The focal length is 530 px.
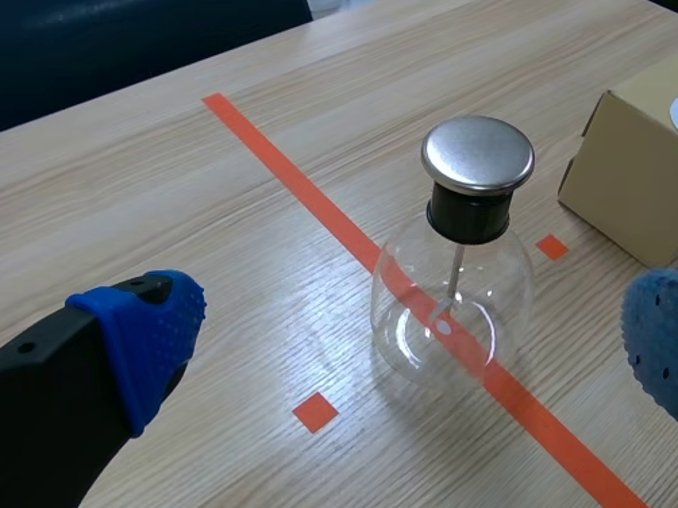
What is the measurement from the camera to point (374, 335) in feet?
1.130

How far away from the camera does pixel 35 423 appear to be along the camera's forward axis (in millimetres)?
71

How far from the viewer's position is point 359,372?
33.2cm

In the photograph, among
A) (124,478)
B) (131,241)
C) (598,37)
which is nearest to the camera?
(124,478)

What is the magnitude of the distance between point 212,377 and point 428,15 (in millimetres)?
495

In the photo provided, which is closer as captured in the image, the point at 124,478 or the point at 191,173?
the point at 124,478

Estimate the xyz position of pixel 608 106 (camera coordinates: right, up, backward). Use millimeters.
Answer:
(181, 100, -347)

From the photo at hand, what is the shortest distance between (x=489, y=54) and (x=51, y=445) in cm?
58.4

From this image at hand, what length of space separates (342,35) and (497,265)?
418 millimetres

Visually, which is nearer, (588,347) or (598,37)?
(588,347)

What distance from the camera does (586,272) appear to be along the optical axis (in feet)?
1.244

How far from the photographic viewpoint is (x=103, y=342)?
83mm

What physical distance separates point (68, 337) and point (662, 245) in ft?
1.283

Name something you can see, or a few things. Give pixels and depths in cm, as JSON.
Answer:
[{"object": "box", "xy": [651, 193], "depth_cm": 35.0}, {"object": "flask", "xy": [455, 296], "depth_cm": 27.8}]

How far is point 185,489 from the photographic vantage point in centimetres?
29.0

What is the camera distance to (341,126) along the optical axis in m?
0.490

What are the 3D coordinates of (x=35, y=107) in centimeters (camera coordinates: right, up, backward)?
(-28.9, 14.0, -52.5)

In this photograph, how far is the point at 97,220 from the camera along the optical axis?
0.421m
